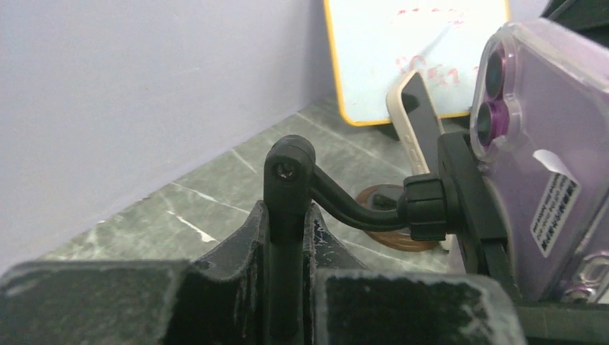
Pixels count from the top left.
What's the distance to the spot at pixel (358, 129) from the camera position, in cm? Estimated at 47.4 cm.
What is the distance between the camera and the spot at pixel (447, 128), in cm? That's 49.8 cm.
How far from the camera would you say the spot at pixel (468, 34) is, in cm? 50.4 cm or so.
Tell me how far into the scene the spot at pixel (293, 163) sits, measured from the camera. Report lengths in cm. 11.4 cm.
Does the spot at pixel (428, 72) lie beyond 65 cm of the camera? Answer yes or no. No
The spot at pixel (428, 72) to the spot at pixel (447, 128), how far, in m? roughly 0.093 m
